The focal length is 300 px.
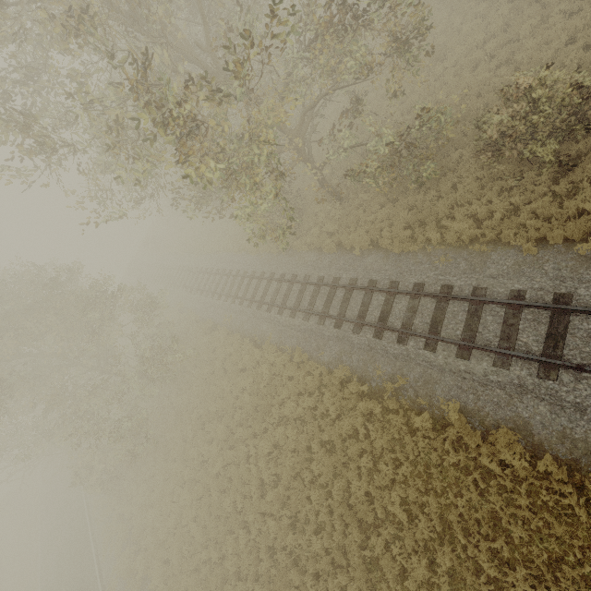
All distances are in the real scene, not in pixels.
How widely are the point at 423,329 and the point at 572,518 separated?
229 inches

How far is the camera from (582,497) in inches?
280

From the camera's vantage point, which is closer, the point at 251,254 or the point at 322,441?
the point at 322,441

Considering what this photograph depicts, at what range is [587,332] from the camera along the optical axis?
302 inches

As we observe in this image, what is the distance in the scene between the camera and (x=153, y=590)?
50.7 ft

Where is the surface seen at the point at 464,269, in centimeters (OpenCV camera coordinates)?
(609, -95, 1062)

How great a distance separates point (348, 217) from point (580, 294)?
10.6m

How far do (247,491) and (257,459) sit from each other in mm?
1357

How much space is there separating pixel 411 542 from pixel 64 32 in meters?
15.5

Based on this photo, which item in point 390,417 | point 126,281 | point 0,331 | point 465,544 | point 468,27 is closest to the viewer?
point 465,544

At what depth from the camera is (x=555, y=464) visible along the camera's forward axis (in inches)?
291

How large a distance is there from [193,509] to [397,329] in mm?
14044

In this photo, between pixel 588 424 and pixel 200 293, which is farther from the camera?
pixel 200 293

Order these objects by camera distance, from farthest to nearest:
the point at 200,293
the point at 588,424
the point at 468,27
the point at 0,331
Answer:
the point at 200,293 > the point at 468,27 > the point at 0,331 > the point at 588,424

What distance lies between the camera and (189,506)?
15883 millimetres

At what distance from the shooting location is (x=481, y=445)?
8469 mm

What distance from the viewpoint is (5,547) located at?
33.4 m

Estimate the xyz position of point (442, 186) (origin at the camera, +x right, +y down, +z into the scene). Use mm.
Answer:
(6246, -4640, 12531)

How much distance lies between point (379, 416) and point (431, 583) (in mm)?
4573

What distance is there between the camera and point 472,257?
10617 millimetres

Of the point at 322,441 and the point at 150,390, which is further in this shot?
the point at 150,390

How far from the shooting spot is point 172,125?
650 cm
